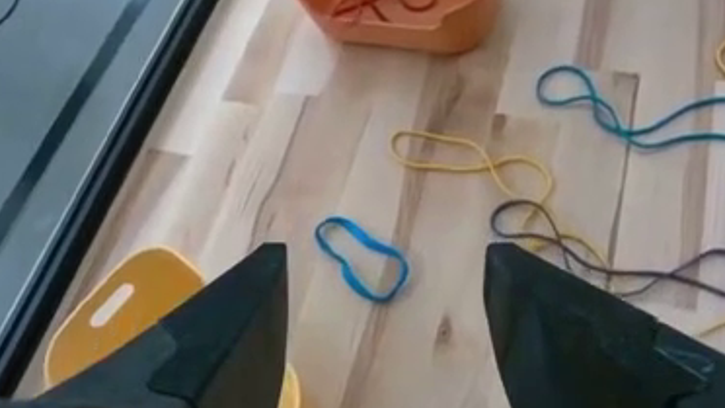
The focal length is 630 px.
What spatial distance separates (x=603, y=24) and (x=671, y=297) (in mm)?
200

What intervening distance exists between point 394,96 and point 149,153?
0.204 metres

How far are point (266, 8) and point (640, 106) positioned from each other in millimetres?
314

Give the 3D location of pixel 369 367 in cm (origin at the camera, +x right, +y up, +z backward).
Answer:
(0.3, -9.6, -38.1)

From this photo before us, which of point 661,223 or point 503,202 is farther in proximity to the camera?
point 503,202

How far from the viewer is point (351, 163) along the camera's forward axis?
1.468 feet

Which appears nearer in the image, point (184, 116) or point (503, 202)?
point (503, 202)

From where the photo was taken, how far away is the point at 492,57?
0.458m

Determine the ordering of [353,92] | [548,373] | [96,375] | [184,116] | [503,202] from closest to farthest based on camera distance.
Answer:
[96,375]
[548,373]
[503,202]
[353,92]
[184,116]

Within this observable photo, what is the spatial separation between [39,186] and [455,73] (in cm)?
158.5

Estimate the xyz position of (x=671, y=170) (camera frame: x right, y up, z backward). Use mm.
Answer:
(185, 21, -387)

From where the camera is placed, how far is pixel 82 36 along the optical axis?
1.966 metres

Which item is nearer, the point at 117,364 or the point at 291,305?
the point at 117,364

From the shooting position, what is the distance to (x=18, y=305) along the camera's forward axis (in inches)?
17.44

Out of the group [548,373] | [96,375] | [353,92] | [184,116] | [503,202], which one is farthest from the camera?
[184,116]

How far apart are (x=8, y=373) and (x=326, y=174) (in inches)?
10.16

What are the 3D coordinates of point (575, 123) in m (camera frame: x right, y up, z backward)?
(0.139, 0.053, -0.417)

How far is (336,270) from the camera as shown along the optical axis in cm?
41.4

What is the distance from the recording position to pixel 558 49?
1.463ft

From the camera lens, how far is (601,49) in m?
0.437

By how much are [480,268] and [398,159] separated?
0.318 ft

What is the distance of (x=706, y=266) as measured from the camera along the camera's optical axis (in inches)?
14.11

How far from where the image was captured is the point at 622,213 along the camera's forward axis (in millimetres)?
383
